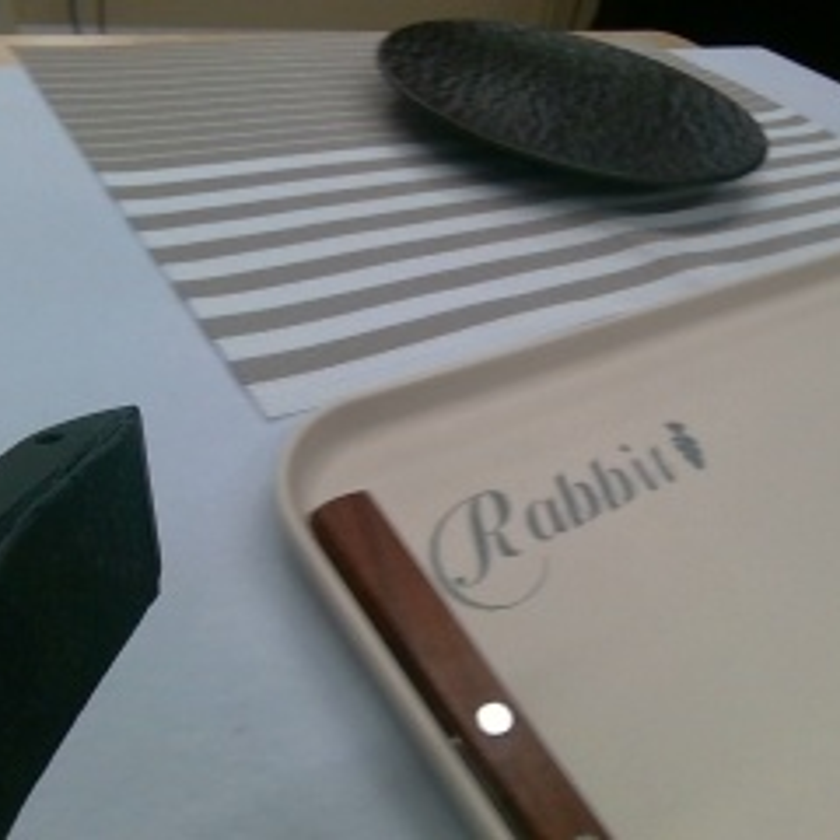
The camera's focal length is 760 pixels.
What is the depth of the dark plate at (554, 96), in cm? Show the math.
Physical size ≈ 20.4 cm
Opposite edges: (379, 47), (763, 157)
Size in the image = √((763 - 379)² + (157 - 47)²) = 399 px
Distance from the camera = focal length · physical size / size in the image = 760 · 20.4 / 399 = 38.9 cm
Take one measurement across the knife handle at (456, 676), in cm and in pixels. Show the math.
Physical size ≈ 1.4 cm
Opposite edges: (424, 699), (481, 659)
Size in the image = √((481 - 424)² + (699 - 659)²) = 70 px
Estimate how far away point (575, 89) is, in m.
0.435
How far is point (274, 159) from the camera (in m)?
0.327
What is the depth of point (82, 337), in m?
0.221
